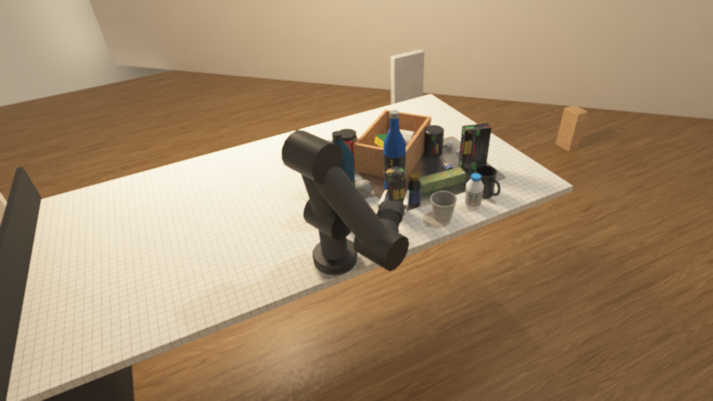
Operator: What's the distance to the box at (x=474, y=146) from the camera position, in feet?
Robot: The depth is 5.2 ft.
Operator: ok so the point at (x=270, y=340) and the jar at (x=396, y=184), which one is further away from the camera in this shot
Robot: The more distant is the point at (x=270, y=340).
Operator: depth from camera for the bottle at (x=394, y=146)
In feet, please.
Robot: 4.8 ft from the camera.
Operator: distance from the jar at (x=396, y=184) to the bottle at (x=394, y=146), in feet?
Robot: About 0.4 ft, straight-line.
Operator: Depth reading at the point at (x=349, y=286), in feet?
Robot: The point at (x=349, y=286) sits about 8.1 ft away.
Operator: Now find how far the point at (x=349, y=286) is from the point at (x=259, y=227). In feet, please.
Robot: I'd say 3.6 ft.
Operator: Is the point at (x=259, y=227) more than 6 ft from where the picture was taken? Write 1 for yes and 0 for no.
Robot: 0
